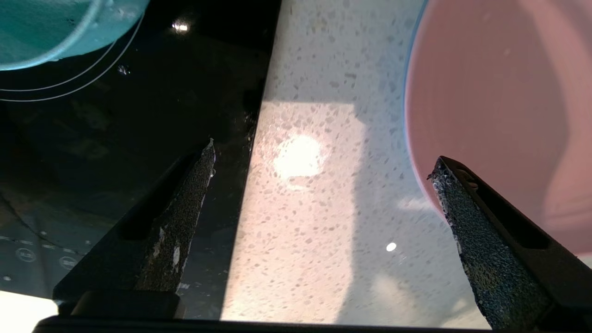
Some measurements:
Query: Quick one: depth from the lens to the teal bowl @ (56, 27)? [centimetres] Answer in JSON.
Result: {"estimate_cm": 14.4}
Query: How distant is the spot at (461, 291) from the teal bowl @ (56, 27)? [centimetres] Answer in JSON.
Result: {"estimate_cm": 32.4}
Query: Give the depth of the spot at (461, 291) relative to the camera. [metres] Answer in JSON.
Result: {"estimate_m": 0.252}
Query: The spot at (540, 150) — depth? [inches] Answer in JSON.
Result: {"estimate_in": 7.3}
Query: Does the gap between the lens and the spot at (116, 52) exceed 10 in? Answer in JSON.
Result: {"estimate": false}
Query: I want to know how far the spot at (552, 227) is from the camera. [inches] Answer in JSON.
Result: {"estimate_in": 7.9}
